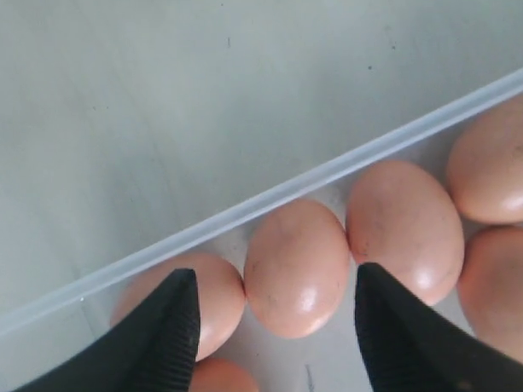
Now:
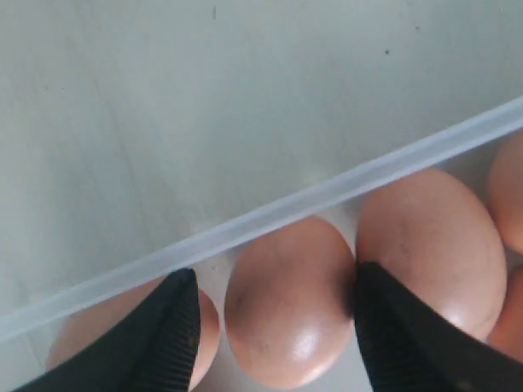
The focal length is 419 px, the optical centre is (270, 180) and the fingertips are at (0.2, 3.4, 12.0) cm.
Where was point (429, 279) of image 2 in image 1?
[400, 247]
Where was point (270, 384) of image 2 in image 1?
[280, 334]
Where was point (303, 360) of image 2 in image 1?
[305, 312]
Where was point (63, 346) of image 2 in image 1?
[124, 307]
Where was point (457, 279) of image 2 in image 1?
[422, 246]
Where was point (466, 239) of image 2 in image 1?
[428, 212]
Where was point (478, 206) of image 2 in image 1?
[437, 187]
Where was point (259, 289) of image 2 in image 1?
[269, 257]
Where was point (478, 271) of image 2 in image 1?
[439, 239]
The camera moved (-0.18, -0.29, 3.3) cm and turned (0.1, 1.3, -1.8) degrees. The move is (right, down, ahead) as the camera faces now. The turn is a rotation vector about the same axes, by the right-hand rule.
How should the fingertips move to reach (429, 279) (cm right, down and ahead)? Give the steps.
In image 1: (400, 247)
Lens distortion: small
With the camera's turn undone = (400, 247) rotated by (-0.1, -1.3, 1.8) degrees = (388, 251)
Parallax in x = 388 - 429 = -41 px
Pixels from centre = 388 - 270 = 118 px
Depth = (focal length × move right - pixels from centre × move ahead) / parallax = (419 × (-0.18) - 118 × 3.3) / (-41) = (-75.42 - 389.4) / (-41) = -464.82 / (-41) = 11.3 cm
Right of the camera = (x - centre x) × depth / focal length = (429 - 270) × 11.3 / 419 = 4.3 cm
Down from the camera = (y - centre y) × depth / focal length = (279 - 180) × 11.3 / 419 = 2.7 cm
From the fingertips = (right, down, depth) - fingertips = (4.3, 2.7, 11.3) - (0.2, 3.4, 12.0) = (4.1, -0.7, -0.7) cm
Between the fingers? maybe
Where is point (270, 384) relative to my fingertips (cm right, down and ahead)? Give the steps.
In image 1: (280, 334)
Lens distortion: small
With the camera's turn undone = (280, 334) rotated by (-0.1, -1.3, 1.8) degrees = (266, 335)
Parallax in y = 335 - 384 = -49 px
Pixels from centre = 335 - 180 = 155 px
Depth = (focal length × move down - pixels from centre × move ahead) / parallax = (419 × (-0.29) - 155 × 3.3) / (-49) = (-121.51 - 511.5) / (-49) = -633.01 / (-49) = 12.9 cm
Right of the camera = (x - centre x) × depth / focal length = (270 - 270) × 12.9 / 419 = 0.0 cm
Down from the camera = (y - centre y) × depth / focal length = (384 - 180) × 12.9 / 419 = 6.3 cm
From the fingertips = (right, down, depth) - fingertips = (0.0, 6.3, 12.9) - (0.2, 3.4, 12.0) = (-0.2, 2.9, 0.9) cm
Between the fingers? no
